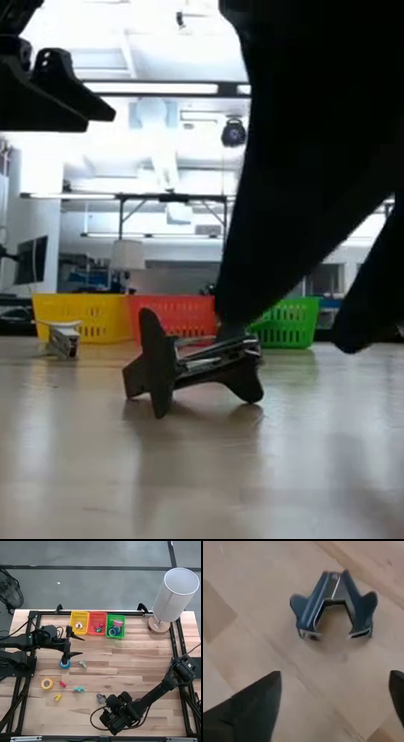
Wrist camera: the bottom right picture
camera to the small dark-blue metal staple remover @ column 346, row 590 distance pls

That's 14.1cm.

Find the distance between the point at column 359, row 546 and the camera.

About 16.1cm.

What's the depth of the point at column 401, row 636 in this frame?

13.6cm or so.

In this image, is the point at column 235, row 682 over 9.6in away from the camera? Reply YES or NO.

NO

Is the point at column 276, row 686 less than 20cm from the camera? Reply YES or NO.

YES

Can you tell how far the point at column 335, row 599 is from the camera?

14.0cm, roughly.

